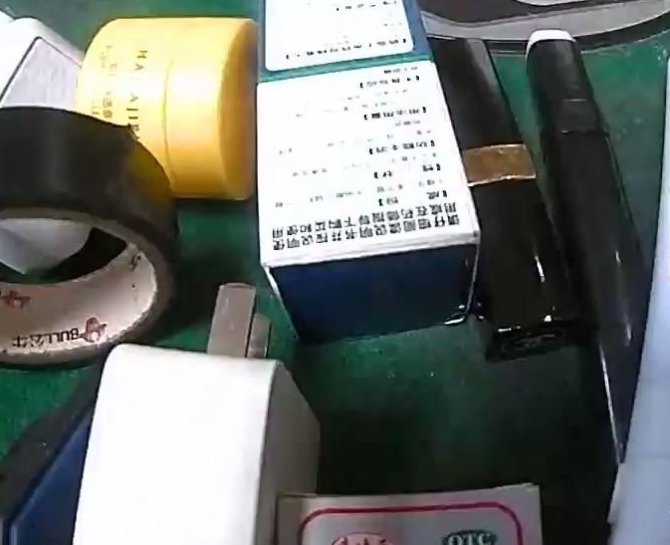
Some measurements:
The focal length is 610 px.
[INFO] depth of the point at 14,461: 7.9 cm.
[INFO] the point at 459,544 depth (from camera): 7.0 cm.
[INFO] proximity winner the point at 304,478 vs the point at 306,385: The point at 304,478.
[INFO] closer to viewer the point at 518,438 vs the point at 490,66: The point at 518,438.
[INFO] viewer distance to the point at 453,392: 11.3 cm.
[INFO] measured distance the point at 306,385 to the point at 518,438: 4.1 cm.
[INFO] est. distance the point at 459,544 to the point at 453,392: 4.6 cm.
